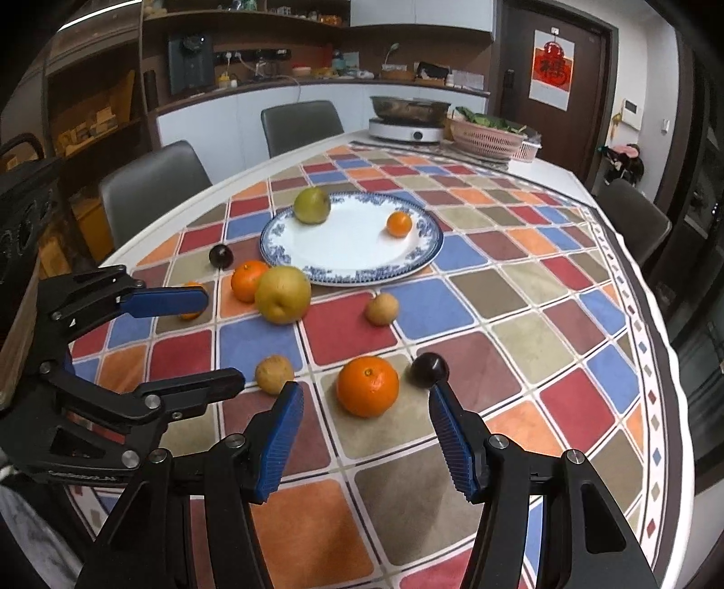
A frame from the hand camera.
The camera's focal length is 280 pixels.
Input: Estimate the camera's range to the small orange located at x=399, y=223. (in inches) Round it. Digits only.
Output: 12
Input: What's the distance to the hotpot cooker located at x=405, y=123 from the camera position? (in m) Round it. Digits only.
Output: 0.69
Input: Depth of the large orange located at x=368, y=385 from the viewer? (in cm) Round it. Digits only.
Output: 16
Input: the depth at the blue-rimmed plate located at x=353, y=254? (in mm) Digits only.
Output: 300
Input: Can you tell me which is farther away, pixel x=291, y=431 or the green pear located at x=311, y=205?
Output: green pear located at x=311, y=205
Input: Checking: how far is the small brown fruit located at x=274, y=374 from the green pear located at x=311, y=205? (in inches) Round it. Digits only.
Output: 9
